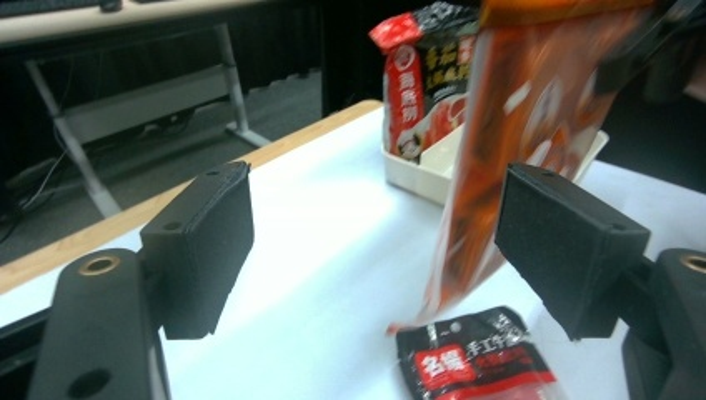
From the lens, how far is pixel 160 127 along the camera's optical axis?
2052 millimetres

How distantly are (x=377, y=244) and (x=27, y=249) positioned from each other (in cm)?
154.0

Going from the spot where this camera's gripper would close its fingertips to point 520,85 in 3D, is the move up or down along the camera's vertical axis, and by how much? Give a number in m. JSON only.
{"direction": "up", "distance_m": 0.040}

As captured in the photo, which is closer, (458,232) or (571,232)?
(571,232)

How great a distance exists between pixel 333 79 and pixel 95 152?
1.31 m

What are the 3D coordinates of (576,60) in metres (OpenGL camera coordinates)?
(0.104, 0.065, -0.166)

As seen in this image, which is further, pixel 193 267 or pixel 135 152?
pixel 135 152

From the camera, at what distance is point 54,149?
1733mm

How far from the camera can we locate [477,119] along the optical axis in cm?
14.2

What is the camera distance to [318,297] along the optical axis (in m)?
0.35

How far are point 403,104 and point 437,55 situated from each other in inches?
2.78

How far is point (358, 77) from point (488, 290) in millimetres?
1340

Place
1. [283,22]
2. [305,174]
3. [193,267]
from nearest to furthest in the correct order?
1. [193,267]
2. [305,174]
3. [283,22]

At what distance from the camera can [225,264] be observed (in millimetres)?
89

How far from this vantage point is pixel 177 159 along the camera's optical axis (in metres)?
1.82

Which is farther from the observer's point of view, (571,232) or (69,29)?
(69,29)

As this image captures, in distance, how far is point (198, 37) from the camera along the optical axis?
2022 mm

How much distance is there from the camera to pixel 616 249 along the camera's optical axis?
2.79 inches

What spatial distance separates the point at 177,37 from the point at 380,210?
1.99 m

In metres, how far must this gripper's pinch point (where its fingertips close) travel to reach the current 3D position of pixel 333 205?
0.35

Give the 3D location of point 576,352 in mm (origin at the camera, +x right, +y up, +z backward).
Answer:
(189, -128, -302)

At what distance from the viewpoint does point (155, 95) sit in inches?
63.20

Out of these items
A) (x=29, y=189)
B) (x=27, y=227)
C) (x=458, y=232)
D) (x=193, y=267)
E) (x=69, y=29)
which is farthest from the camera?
(x=29, y=189)

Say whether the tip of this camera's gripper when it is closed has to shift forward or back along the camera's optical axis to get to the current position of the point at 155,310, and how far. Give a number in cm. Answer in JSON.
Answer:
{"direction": "back", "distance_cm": 3.8}

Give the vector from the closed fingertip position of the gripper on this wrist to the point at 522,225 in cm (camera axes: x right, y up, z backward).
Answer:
(4.1, -1.1, 1.1)

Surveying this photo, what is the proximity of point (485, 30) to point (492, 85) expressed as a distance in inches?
0.85

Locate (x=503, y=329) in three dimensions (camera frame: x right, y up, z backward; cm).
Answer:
(12.9, -11.0, -30.9)
